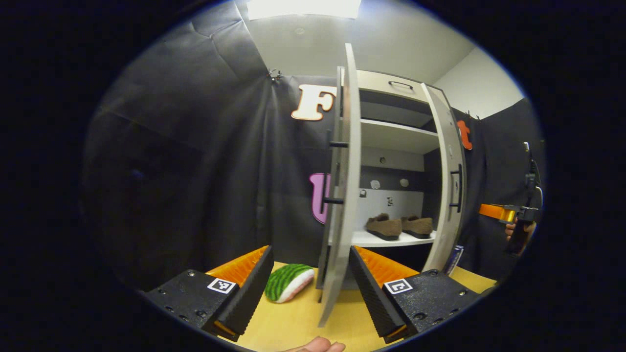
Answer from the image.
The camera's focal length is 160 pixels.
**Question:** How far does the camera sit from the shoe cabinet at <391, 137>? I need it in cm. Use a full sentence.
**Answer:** The shoe cabinet at <391, 137> lies at roughly 55.8 cm from the camera.

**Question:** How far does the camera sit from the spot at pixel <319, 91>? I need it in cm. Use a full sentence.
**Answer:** Seen from the camera, the spot at pixel <319, 91> lies at a depth of 84.2 cm.

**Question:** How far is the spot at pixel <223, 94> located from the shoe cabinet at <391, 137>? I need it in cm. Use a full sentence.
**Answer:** The estimated distance from the shoe cabinet at <391, 137> to the spot at pixel <223, 94> is 69.2 cm.

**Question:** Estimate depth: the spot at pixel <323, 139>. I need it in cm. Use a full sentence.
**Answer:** The camera is separated from the spot at pixel <323, 139> by 83.1 cm.

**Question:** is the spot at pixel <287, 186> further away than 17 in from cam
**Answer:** Yes

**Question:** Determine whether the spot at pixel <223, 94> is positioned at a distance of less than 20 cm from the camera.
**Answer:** No

